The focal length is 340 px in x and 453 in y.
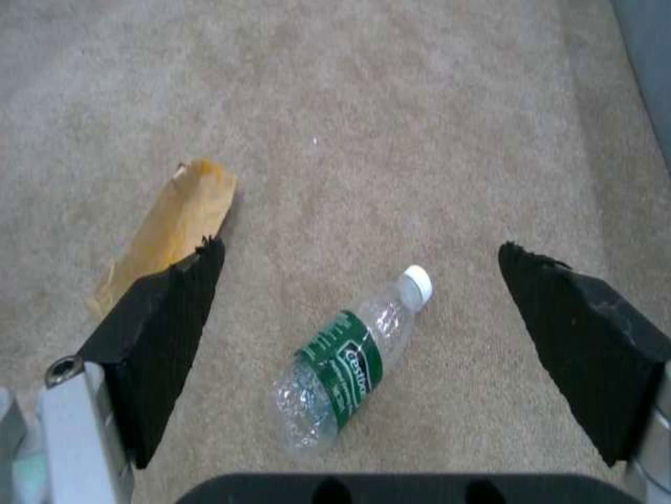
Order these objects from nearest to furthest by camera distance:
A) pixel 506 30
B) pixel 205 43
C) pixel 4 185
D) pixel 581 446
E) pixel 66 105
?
pixel 581 446 < pixel 4 185 < pixel 66 105 < pixel 205 43 < pixel 506 30

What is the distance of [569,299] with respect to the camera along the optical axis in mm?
91

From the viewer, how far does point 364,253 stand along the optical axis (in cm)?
39.5

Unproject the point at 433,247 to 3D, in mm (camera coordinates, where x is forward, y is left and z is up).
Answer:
(407, -115, 7)

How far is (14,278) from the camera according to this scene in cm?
34.5

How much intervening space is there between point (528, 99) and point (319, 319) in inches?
18.60

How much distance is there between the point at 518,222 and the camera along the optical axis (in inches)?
17.26

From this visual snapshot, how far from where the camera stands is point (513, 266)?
115 mm

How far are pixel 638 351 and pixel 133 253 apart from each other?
333 millimetres

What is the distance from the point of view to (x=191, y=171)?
1.161 feet

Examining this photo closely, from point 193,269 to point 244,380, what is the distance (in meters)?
0.24

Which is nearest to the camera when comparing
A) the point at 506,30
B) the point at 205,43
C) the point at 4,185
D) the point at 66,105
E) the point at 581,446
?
the point at 581,446

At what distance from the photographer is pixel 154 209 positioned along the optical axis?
322mm

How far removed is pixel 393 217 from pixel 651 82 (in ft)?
1.72

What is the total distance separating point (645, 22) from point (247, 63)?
0.72 metres

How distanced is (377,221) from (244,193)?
0.541 feet

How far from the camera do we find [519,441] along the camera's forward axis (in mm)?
312

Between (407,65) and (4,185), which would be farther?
(407,65)

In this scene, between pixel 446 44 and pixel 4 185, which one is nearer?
pixel 4 185

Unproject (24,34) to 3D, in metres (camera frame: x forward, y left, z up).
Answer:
(0.536, 0.490, 0.260)

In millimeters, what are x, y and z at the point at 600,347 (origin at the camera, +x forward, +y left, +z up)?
(81, -63, -17)

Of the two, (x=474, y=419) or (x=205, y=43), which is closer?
(x=474, y=419)

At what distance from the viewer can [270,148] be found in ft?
1.52
